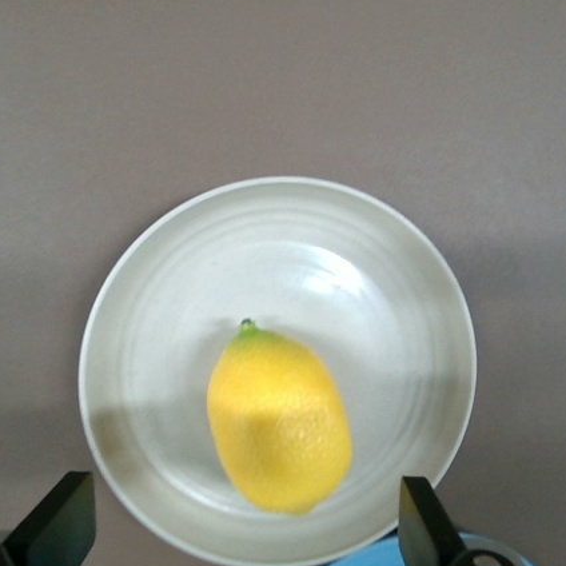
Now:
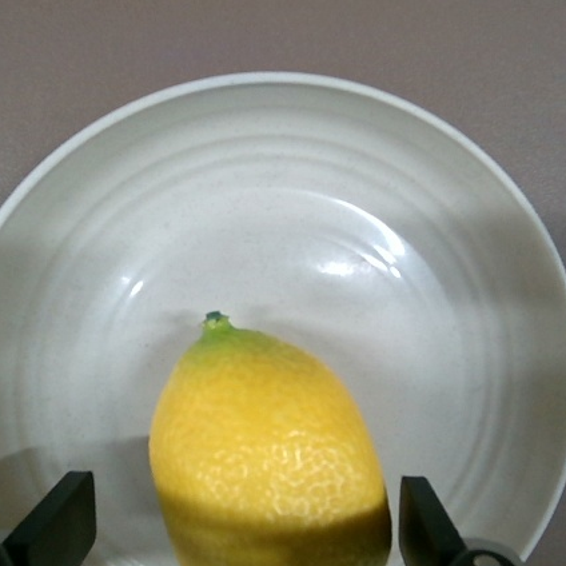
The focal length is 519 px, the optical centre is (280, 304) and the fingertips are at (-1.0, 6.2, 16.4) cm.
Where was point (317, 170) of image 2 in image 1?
[310, 229]
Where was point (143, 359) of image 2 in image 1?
[198, 348]
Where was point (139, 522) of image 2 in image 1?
[189, 451]
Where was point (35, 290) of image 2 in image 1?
[133, 303]
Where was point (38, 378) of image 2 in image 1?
[130, 358]
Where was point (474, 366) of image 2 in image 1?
[411, 357]
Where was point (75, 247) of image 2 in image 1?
[157, 277]
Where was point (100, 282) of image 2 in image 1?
[171, 298]
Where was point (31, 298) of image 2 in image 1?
[130, 308]
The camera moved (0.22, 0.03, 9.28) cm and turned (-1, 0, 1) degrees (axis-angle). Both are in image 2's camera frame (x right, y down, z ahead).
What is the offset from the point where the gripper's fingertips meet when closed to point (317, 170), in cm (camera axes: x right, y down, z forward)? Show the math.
Match in image 1: (310, 229)
Lens distortion: small
With the camera's turn undone = (310, 229) rotated by (1, 0, -1) degrees = (309, 219)
Shift in y = 219 - 170 = 49 px
Pixels from centre = 219 - 304 = -85 px
Depth = (focal length · move down - pixels from centre · move ahead) / shift = (519 · 0.03 - (-85) · 9.28) / 49 = (15.57 - (-788.8)) / 49 = 804.37 / 49 = 16.4 cm
Right of the camera = (x - centre x) · depth / focal length = (317 - 280) · 16.4 / 519 = 1.2 cm
Down from the camera = (y - centre y) · depth / focal length = (170 - 304) · 16.4 / 519 = -4.2 cm
From the fingertips = (right, down, depth) - fingertips = (1.2, -4.2, 16.4) - (-1.0, 6.2, 16.4) = (2.2, -10.4, 0.0) cm
Is that point where the fingertips would close? no
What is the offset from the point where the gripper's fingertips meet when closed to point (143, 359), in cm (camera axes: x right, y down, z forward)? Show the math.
Match in image 1: (198, 348)
Lens distortion: small
With the camera's turn undone = (198, 348) rotated by (1, 0, -1) degrees = (199, 340)
Shift in x = 199 - 143 = 56 px
Pixels from centre = 199 - 280 = -81 px
Depth = (focal length · move right - pixels from centre · move ahead) / shift = (519 · 0.22 - (-81) · 9.28) / 56 = (114.18 - (-751.68)) / 56 = 865.86 / 56 = 15.5 cm
Right of the camera = (x - centre x) · depth / focal length = (143 - 280) · 15.5 / 519 = -4.1 cm
Down from the camera = (y - centre y) · depth / focal length = (359 - 304) · 15.5 / 519 = 1.6 cm
From the fingertips = (right, down, depth) - fingertips = (-4.1, 1.6, 15.5) - (-1.0, 6.2, 16.4) = (-3.1, -4.6, -0.9) cm
Is that point where the fingertips would close? no
